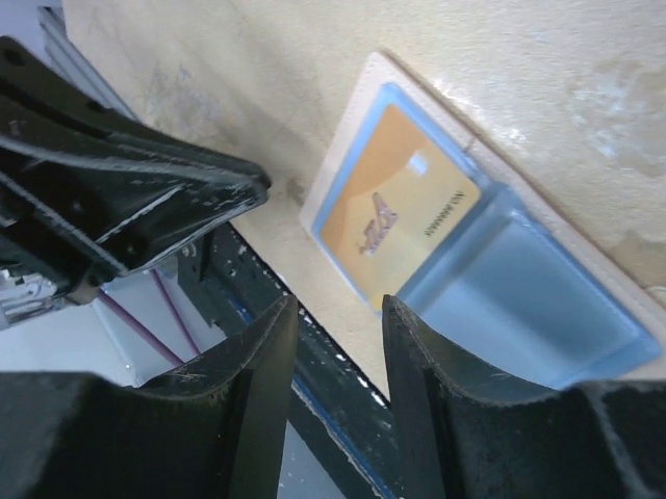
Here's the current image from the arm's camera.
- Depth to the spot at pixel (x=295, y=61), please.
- 8.1 inches, roughly.
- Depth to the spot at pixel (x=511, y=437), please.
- 1.7 inches, roughly.
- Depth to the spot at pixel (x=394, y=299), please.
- 5.4 inches, roughly.
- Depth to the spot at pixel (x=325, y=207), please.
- 8.4 inches, roughly.
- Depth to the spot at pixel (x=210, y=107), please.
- 10.9 inches, roughly.
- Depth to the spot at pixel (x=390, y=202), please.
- 7.0 inches, roughly.
